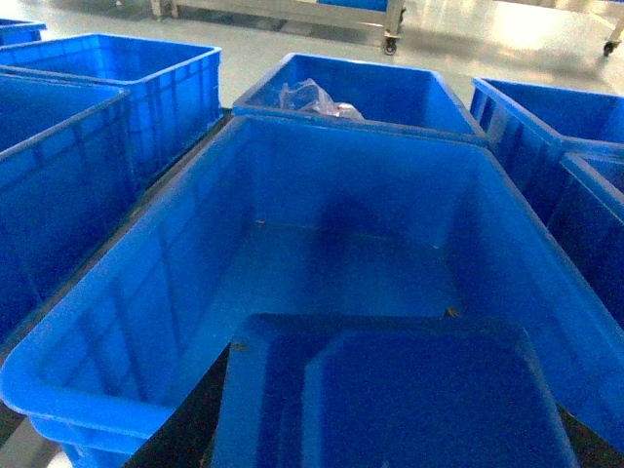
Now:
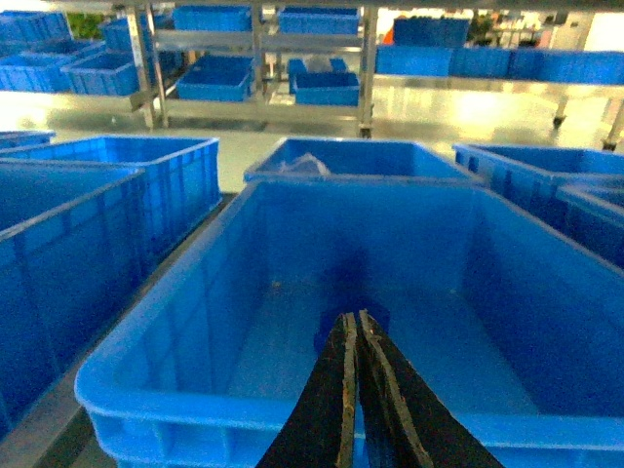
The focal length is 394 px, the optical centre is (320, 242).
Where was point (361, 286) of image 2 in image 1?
[345, 232]
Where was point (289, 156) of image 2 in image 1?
[293, 76]
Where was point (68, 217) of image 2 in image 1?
[40, 150]
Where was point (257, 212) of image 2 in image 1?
[241, 152]
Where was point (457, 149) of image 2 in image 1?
[477, 85]
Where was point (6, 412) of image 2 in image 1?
out of view
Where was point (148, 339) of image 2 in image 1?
[86, 319]
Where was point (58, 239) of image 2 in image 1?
[30, 173]
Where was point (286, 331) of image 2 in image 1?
[261, 276]
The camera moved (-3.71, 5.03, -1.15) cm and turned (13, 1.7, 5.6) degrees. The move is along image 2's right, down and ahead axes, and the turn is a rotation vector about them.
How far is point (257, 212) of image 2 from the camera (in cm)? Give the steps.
Match in image 1: (241, 152)
Lens distortion: small
Corrected for the turn = (241, 152) rotated by (-13, -1.7, -5.6) degrees = (227, 251)
Parallax in y = 251 - 212 = 39 px
Pixels from centre = 251 - 242 = 9 px
Depth = (focal length * move down - pixels from centre * move ahead) / parallax = (394 * 5.03 - 9 * (-1.15)) / 39 = (1981.82 - (-10.35)) / 39 = 1992.17 / 39 = 51.1 cm
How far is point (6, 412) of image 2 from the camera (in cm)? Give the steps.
Match in image 1: out of view, so can't triangulate
Estimated depth ≈ 31.7 cm
